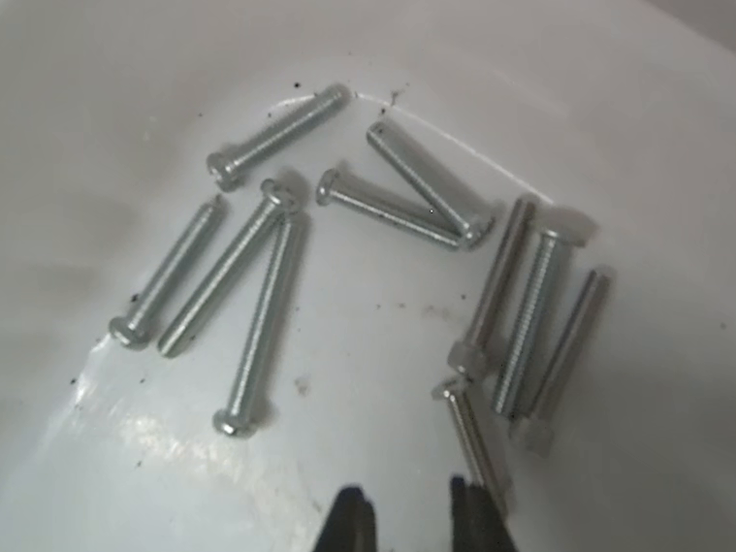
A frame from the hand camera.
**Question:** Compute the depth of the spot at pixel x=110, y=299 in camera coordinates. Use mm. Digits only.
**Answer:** 153

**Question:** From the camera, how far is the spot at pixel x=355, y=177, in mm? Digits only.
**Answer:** 145

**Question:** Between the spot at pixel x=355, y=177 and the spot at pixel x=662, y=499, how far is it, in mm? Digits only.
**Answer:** 86

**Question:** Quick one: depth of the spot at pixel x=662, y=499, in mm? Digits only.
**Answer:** 133

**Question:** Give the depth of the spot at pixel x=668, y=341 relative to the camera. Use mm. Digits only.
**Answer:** 133

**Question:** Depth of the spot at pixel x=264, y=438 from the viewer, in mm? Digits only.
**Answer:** 148

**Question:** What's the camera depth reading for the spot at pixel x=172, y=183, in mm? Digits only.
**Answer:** 148

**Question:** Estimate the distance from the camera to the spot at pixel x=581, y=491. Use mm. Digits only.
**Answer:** 136

